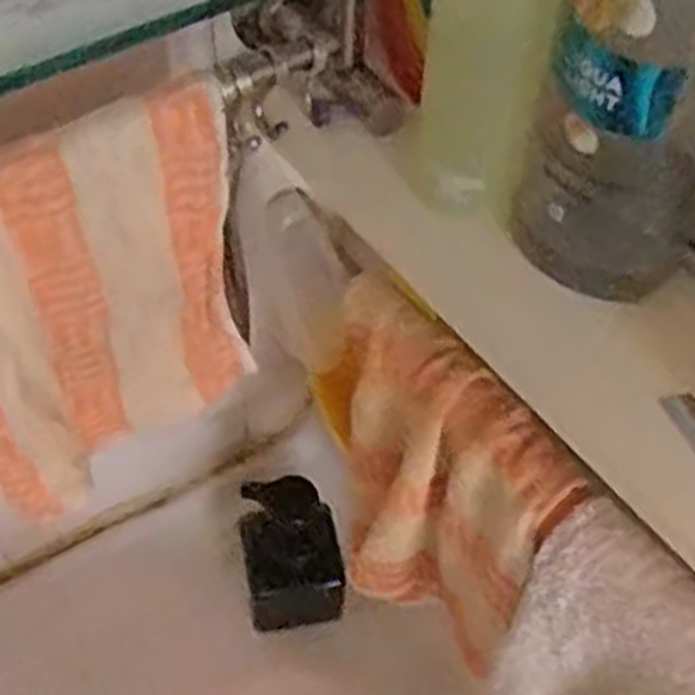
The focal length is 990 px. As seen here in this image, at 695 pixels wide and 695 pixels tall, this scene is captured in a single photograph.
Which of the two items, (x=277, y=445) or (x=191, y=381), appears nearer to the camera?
(x=191, y=381)

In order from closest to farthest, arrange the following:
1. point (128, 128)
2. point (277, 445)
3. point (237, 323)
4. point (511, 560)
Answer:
point (128, 128)
point (511, 560)
point (237, 323)
point (277, 445)

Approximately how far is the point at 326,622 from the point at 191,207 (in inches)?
14.84

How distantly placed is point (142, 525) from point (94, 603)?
66 millimetres

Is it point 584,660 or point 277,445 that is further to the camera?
point 277,445

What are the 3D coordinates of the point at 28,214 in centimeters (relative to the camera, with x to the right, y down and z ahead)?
(-12.9, -5.4, 39.2)

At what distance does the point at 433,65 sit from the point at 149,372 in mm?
212

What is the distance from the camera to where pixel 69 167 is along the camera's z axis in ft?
1.276

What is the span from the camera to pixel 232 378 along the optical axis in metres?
0.532

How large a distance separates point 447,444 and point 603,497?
76mm

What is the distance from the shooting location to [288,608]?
0.682m

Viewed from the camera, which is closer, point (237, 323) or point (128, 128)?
point (128, 128)

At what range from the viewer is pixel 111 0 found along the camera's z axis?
1.123 ft

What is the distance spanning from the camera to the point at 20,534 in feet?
2.153

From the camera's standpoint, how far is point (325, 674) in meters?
0.695

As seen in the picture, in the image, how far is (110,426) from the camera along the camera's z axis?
1.693ft

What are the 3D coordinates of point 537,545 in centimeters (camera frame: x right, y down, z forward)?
(7.9, 8.5, 42.4)

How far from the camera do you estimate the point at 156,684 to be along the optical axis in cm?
69.1

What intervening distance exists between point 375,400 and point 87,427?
0.500ft

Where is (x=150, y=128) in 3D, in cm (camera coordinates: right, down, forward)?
(-8.0, -8.8, 39.8)

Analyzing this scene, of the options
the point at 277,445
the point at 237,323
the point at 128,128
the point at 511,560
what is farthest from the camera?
the point at 277,445

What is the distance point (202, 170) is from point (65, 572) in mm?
389

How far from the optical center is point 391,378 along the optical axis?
480 millimetres
